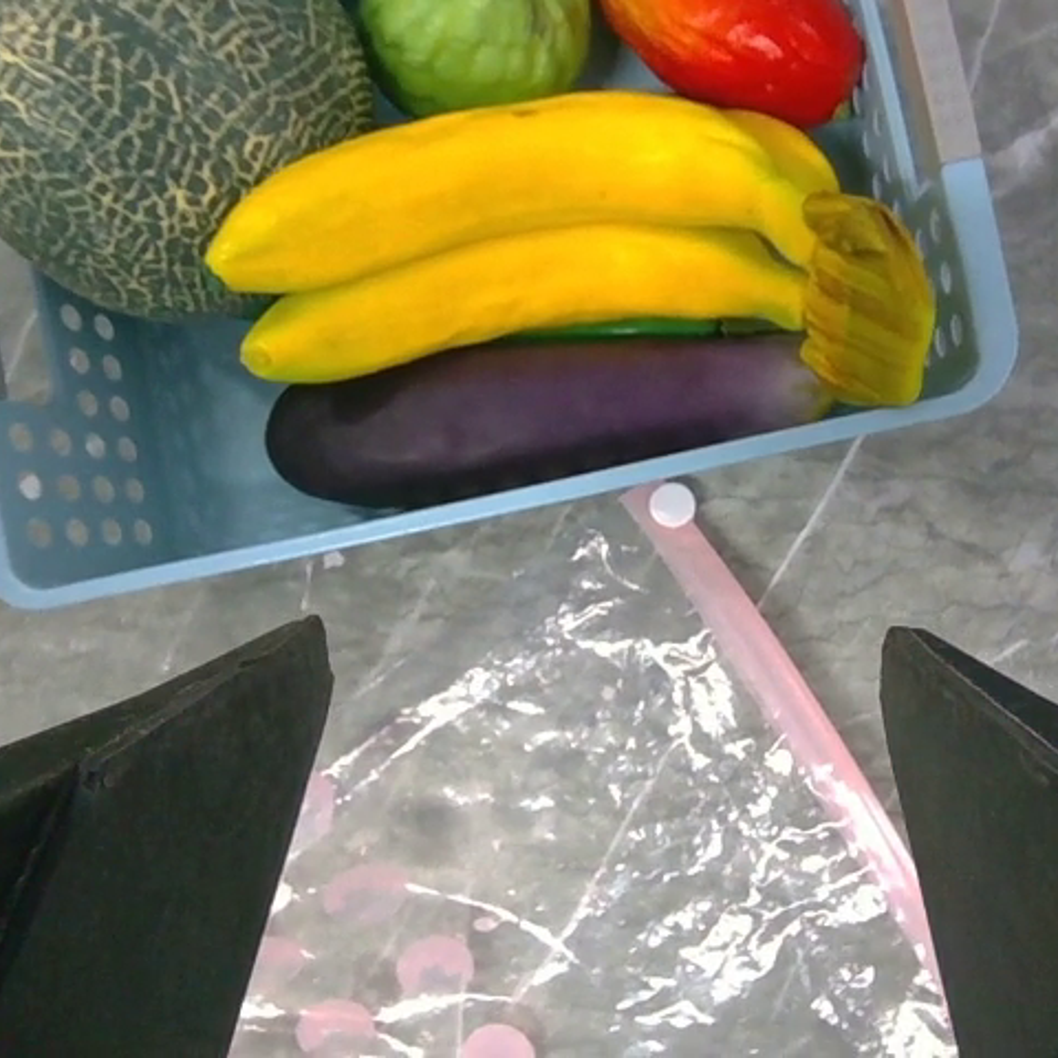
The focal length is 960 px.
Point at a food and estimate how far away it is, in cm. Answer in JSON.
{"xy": [463, 54], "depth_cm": 28.2}
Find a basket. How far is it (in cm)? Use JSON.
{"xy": [126, 497], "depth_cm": 32.6}
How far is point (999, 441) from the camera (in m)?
0.330
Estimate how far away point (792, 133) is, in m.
0.292
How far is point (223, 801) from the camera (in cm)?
11.2
